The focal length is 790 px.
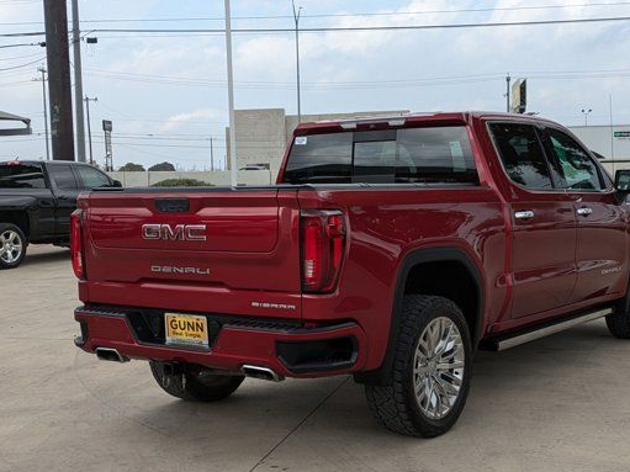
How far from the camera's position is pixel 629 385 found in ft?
18.3

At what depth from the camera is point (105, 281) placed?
15.3ft

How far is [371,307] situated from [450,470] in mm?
947

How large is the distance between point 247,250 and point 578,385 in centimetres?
296

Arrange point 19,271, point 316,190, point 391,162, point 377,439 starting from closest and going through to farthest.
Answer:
point 316,190 → point 377,439 → point 391,162 → point 19,271

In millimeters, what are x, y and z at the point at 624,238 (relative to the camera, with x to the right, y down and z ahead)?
(2584, 20, 6539)

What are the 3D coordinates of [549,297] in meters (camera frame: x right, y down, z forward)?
(1.67, 0.44, 5.59)

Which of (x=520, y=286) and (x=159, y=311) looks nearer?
(x=159, y=311)

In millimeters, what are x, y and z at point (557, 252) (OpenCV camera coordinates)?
(1734, 114, 5595)

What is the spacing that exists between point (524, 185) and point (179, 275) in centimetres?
252

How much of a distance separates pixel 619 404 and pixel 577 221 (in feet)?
4.71

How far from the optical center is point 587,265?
5.99m

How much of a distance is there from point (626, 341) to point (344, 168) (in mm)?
3202

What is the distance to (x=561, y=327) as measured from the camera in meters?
5.77

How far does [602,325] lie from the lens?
7853 millimetres

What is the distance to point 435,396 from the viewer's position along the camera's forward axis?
180 inches

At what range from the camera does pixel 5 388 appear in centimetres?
602

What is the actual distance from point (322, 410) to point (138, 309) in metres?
1.47

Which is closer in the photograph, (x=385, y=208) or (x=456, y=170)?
(x=385, y=208)

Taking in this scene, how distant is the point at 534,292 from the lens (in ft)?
17.6

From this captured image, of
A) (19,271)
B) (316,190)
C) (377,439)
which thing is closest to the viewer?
(316,190)

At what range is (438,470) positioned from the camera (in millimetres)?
4063

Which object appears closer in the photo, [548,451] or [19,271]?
[548,451]
